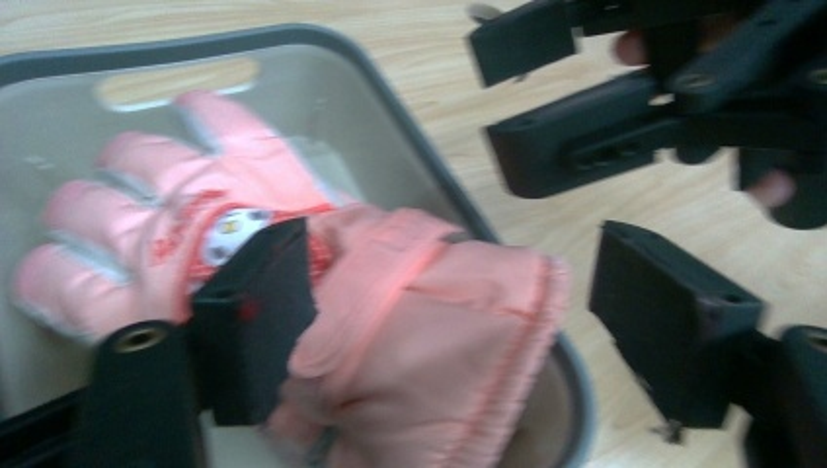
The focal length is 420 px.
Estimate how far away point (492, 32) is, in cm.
16.3
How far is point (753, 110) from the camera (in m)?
0.089
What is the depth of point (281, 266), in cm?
8.4
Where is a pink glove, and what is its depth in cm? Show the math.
Pixel: (145, 244)
Opposite edges: (35, 317), (273, 134)
Apparent span = √((273 - 35)² + (317 - 134)²) = 300 px
True span ≈ 10.3 cm
Depth = focal length × true span / apparent span = 420 × 10.3 / 300 = 14.4 cm
